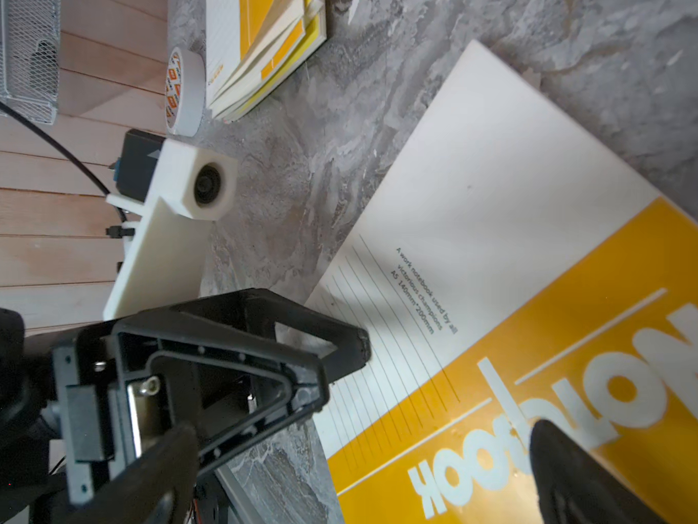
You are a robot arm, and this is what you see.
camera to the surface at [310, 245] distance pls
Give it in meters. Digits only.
0.225
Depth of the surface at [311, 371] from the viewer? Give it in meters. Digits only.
0.122
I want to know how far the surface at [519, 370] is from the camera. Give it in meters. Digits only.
0.119
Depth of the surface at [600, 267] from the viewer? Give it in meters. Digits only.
0.099
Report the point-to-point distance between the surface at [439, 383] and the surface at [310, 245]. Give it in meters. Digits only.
0.117
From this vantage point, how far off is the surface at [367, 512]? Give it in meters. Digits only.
0.185
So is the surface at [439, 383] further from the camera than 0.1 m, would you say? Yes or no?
Yes
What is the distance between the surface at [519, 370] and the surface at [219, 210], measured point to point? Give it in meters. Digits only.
0.146
